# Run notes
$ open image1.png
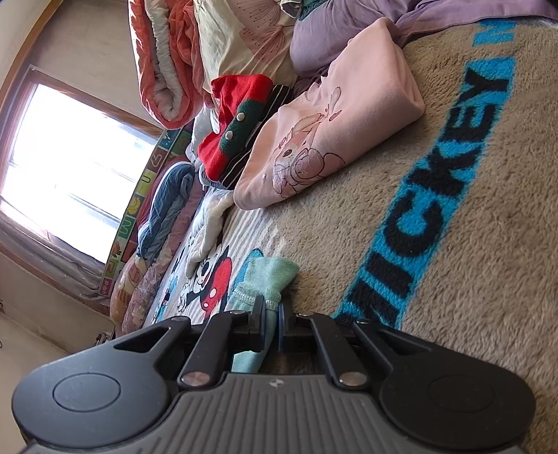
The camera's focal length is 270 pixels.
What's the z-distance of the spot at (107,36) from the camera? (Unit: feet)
4.0
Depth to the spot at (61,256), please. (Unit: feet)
4.9
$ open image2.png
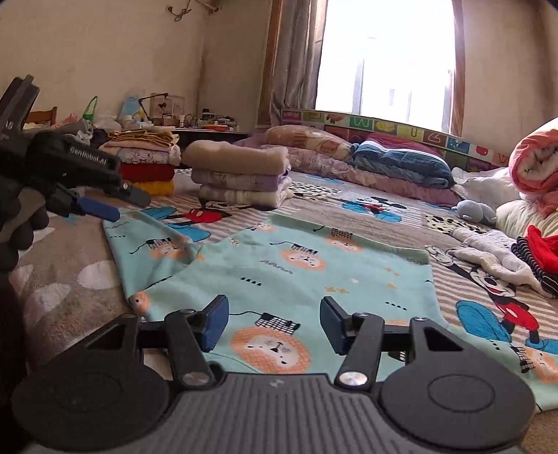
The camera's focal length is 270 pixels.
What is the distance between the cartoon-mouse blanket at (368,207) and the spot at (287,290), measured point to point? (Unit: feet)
1.9
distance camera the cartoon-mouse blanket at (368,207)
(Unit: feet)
2.6
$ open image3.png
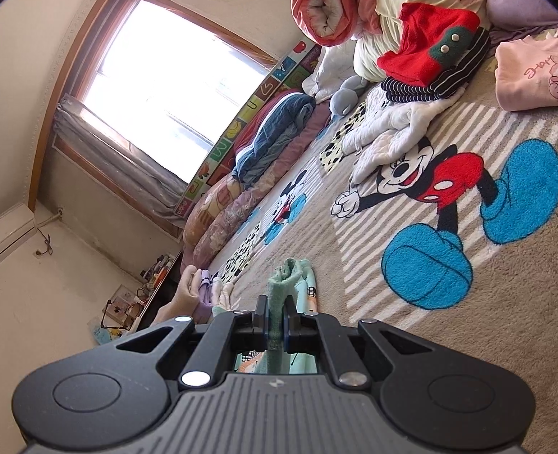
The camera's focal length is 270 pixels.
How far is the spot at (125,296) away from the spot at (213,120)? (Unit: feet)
5.5
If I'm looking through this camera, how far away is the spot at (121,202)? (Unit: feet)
6.5
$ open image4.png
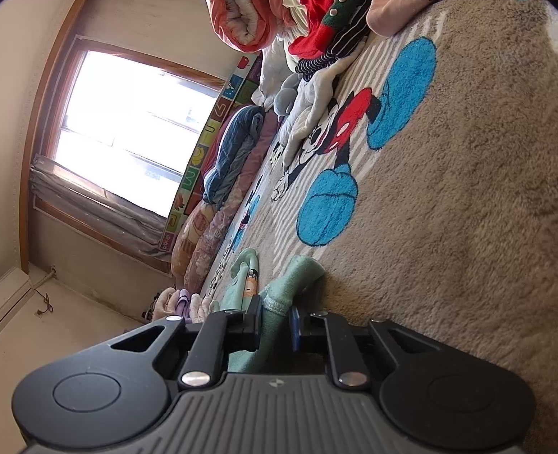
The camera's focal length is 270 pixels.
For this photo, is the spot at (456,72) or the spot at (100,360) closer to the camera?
spot at (100,360)
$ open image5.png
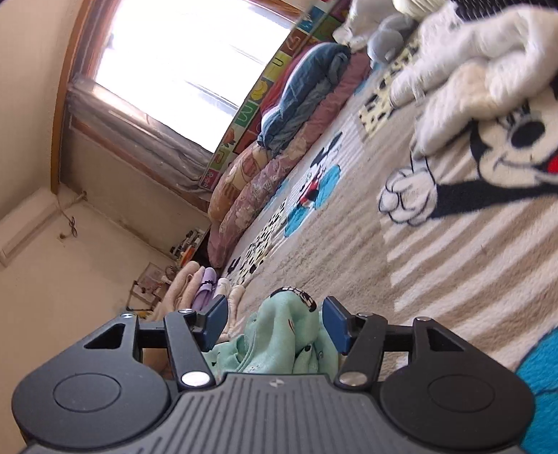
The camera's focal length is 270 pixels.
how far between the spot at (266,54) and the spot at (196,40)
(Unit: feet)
1.6
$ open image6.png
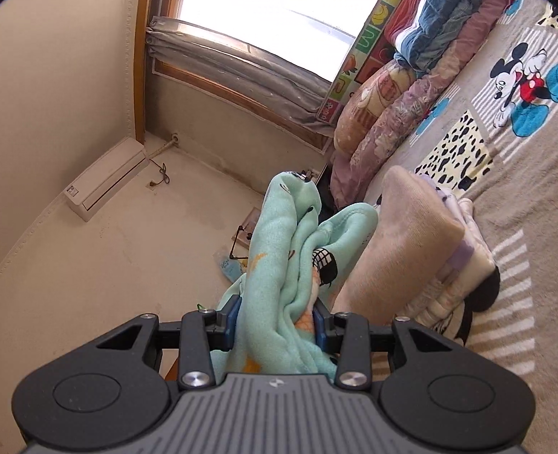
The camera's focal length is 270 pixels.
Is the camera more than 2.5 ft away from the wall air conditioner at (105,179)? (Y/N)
Y
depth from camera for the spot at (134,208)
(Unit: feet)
6.3
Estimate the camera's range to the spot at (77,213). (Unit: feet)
5.6
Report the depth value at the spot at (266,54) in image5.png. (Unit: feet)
4.5
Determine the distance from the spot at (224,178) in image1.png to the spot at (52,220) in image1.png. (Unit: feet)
6.5
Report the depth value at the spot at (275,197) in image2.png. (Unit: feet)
2.1
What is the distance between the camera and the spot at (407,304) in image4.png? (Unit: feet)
0.3
